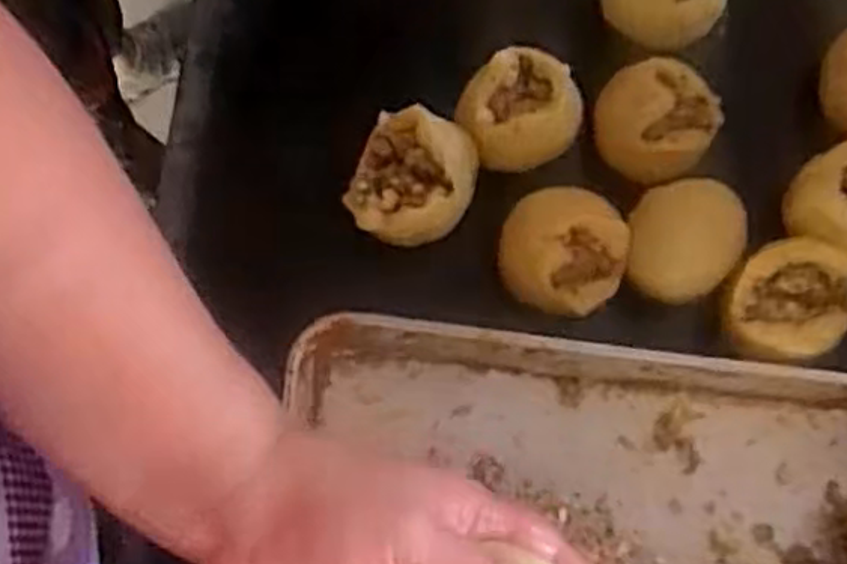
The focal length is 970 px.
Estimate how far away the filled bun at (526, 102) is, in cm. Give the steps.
Edge pixels: (454, 112), (584, 111)
True size ≈ 8.4 cm
Apparent size = √((584 - 454)² + (112 - 111)²) = 130 px
Depth = focal length × true size / apparent size = 970 × 8.4 / 130 = 62.7 cm
